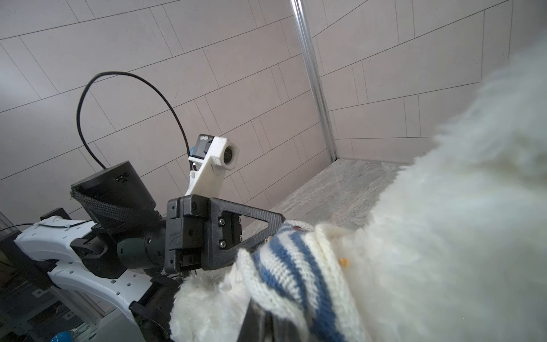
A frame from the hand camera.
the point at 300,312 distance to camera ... 0.07 meters.
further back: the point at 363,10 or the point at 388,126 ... The point at 388,126.
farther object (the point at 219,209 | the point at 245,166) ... The point at 245,166.
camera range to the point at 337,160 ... 0.85 meters.
